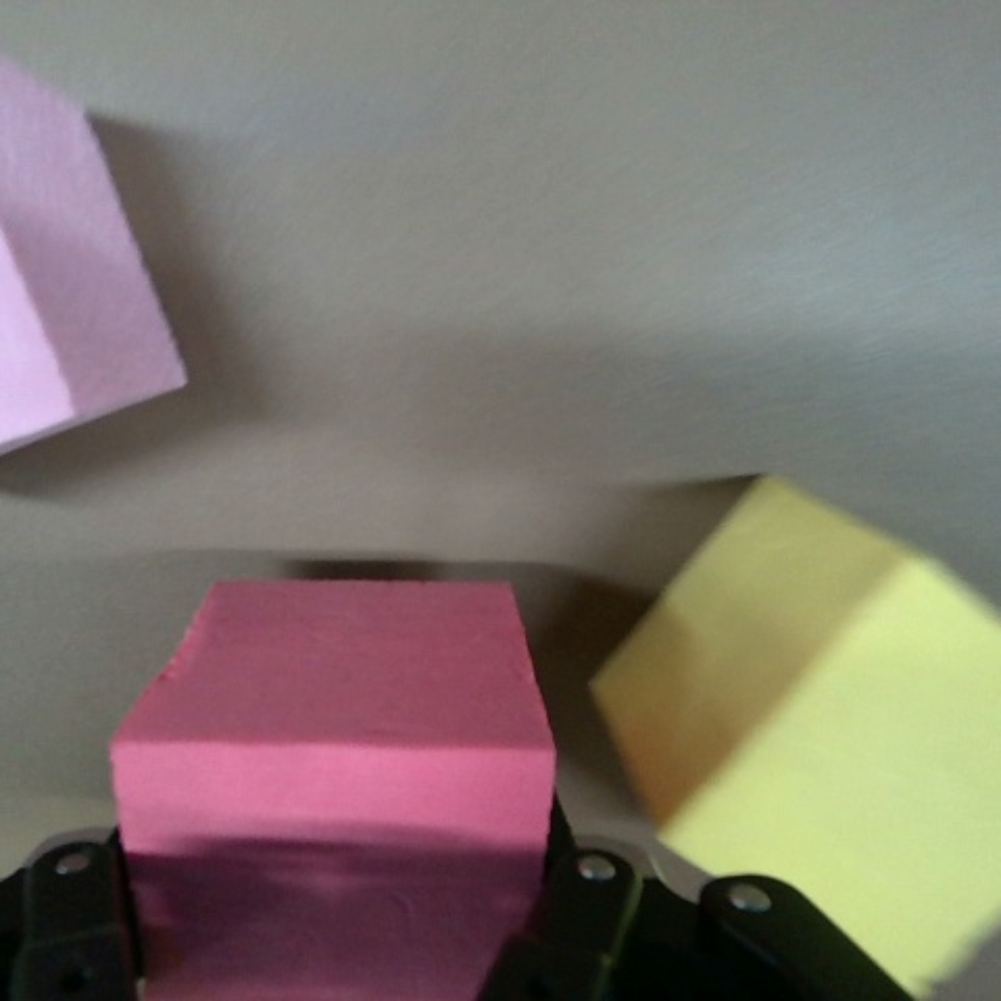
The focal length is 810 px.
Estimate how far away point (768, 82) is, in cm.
16.3
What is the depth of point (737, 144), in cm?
16.6
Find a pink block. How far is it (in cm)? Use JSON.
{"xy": [332, 770], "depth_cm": 11.7}
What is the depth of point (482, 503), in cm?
18.6
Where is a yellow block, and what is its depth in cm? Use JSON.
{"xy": [833, 724], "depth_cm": 13.3}
